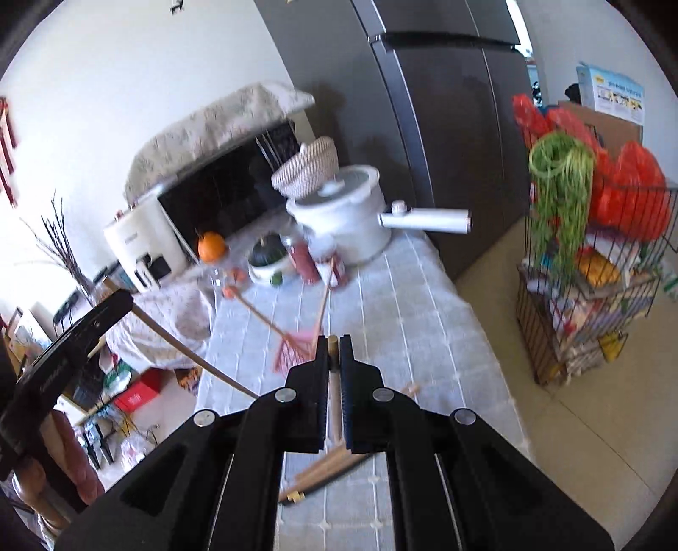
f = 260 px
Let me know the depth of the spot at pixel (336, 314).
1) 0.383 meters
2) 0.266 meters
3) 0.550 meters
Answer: 3
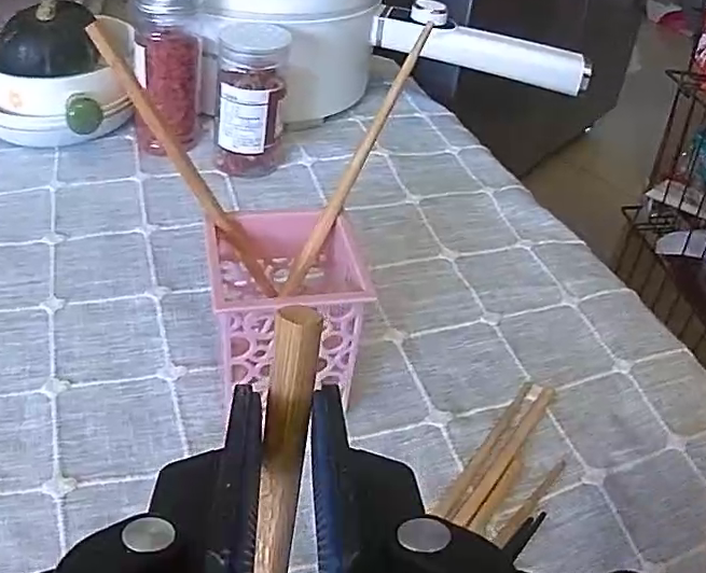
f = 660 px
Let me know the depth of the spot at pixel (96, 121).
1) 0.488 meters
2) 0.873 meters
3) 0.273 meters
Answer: 1
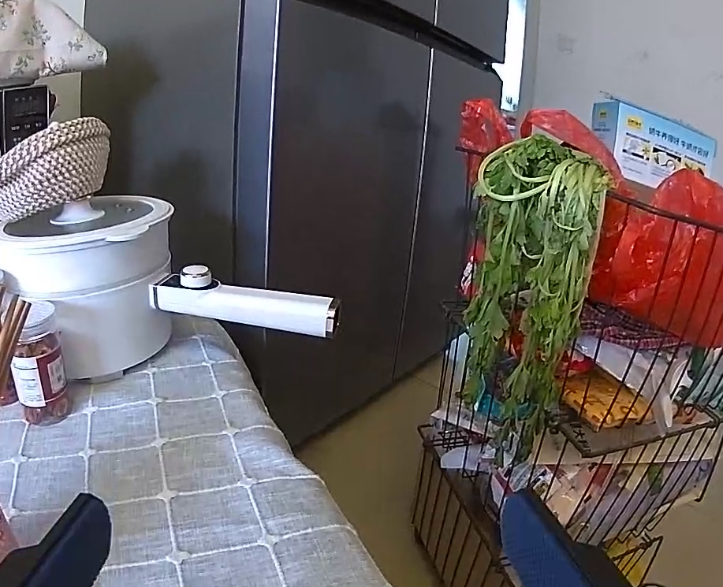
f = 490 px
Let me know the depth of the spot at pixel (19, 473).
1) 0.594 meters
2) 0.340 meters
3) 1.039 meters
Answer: 2
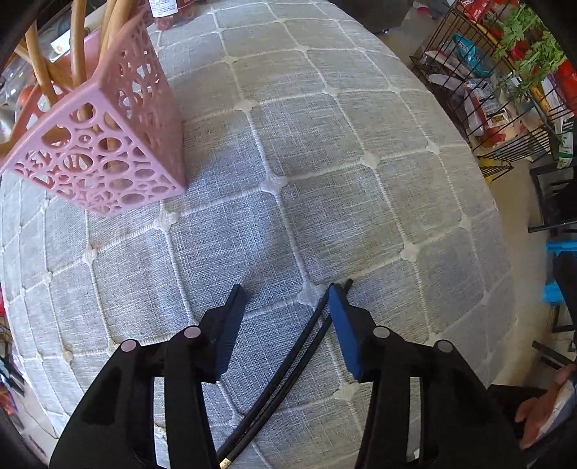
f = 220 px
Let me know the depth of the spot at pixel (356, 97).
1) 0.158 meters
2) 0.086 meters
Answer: 1
